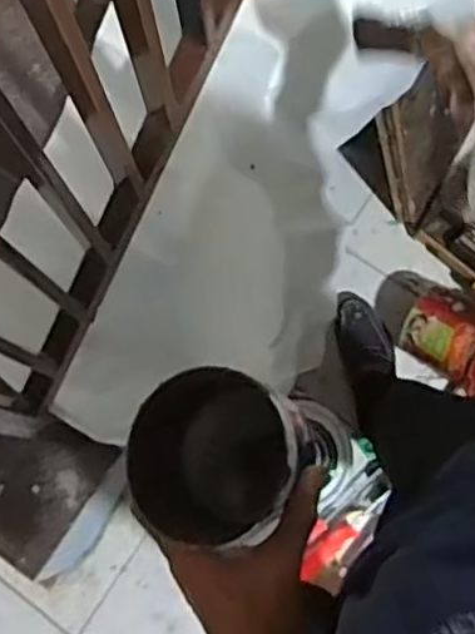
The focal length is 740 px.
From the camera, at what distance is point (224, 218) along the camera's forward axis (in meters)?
0.945

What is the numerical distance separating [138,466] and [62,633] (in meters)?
1.121

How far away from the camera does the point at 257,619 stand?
509mm

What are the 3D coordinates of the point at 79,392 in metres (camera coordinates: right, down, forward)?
(-0.229, 0.105, 1.115)

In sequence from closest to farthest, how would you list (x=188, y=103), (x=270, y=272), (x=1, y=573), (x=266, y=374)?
(x=188, y=103)
(x=270, y=272)
(x=266, y=374)
(x=1, y=573)

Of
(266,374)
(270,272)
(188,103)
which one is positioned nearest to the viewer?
(188,103)

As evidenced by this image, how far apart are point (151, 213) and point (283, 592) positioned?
0.561m

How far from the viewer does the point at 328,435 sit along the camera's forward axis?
132.2 cm

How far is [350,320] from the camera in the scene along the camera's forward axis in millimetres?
1521

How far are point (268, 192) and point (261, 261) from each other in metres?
0.111

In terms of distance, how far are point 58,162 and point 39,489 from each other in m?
0.587

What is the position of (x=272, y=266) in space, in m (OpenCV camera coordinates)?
(0.048, -0.071, 1.001)

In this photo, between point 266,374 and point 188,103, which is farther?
point 266,374

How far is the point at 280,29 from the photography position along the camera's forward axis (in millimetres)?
824

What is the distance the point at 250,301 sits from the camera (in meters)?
1.037

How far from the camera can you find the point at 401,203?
1.495m

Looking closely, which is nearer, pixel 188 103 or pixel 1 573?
pixel 188 103

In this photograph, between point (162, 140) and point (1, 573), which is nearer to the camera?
point (162, 140)

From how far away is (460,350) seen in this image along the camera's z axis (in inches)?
53.84

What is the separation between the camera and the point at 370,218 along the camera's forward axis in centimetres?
160.2

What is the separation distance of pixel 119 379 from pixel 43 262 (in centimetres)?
20.1

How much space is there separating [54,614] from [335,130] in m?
1.086

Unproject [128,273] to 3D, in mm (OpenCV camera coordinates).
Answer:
(-149, -63, 1026)
